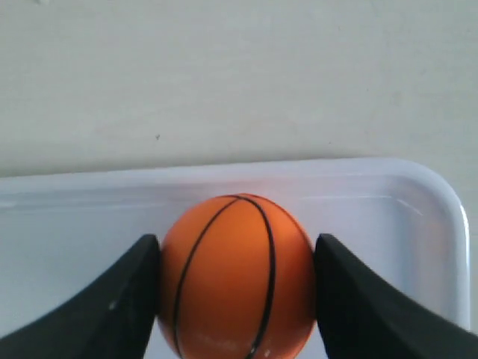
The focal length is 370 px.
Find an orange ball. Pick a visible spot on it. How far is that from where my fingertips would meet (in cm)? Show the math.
Where the fingertips would meet: at (236, 262), depth ≈ 12.0 cm
Orange ball: at (237, 274), depth ≈ 9.7 cm
Ahead = object depth − fingertip depth = 9.7 − 12.0 = -2.3 cm
Right of the fingertips ≈ 0.1 cm
Down from the fingertips ≈ -0.3 cm
Total distance = √(ahead² + right² + down²) = √((-2.3)² + 0.1² + (-0.3)²) = 2.3 cm
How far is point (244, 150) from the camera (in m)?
0.16
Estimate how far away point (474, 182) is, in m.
0.15
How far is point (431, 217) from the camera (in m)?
0.15
